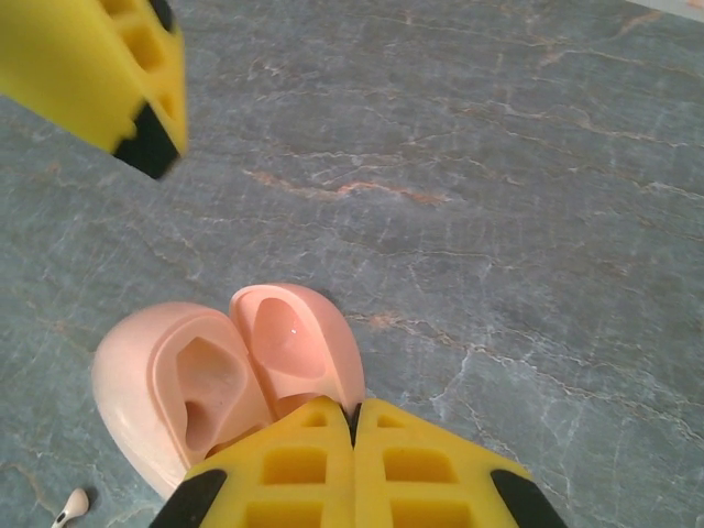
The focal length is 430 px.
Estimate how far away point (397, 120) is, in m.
0.362
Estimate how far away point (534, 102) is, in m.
0.339
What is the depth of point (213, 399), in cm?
8.2
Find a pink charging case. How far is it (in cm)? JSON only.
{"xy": [191, 378], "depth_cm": 8.0}
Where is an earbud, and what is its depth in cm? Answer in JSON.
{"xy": [77, 505], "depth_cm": 28.1}
